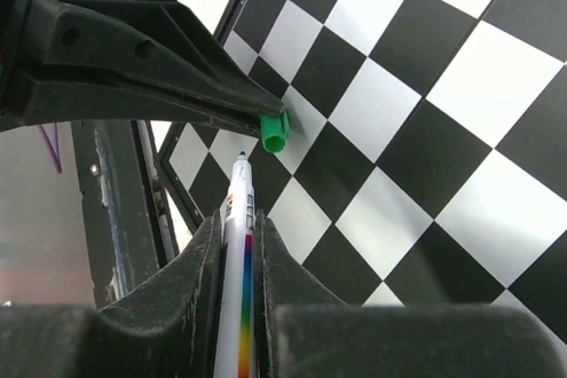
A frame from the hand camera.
The black-and-white chessboard is at a depth of 0.185 metres.
The camera sees the green-capped marker at x=275, y=126 at a depth of 0.220 metres.
Width-wise, the green-capped marker at x=275, y=126 comes in at 0.014 metres.
The Euclidean distance from the black-and-white chessboard at x=435, y=33 to the green-capped marker at x=275, y=126 measures 0.082 metres.
